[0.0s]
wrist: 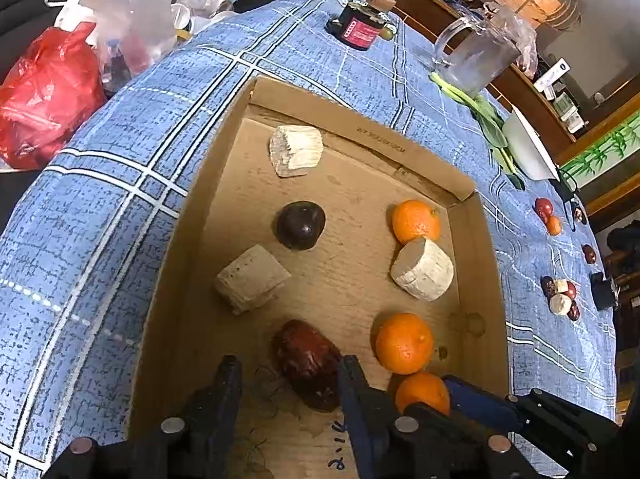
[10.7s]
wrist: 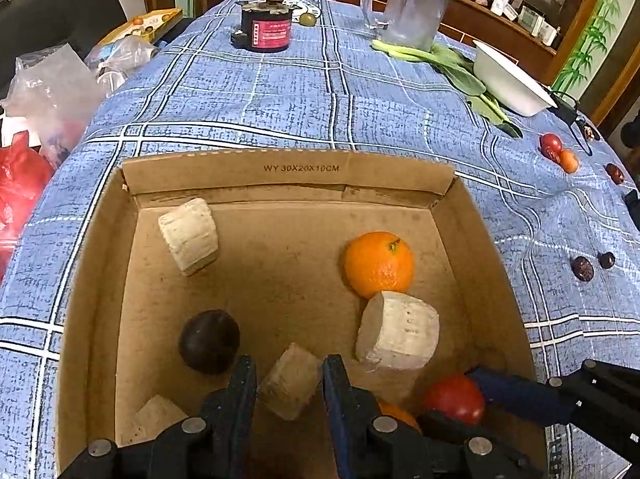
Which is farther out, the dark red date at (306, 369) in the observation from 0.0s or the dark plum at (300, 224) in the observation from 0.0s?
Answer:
the dark plum
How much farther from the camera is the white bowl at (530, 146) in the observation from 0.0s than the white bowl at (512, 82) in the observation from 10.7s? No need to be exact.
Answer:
8 centimetres
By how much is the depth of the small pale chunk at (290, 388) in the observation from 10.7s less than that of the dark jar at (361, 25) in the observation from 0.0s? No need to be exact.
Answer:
18 centimetres
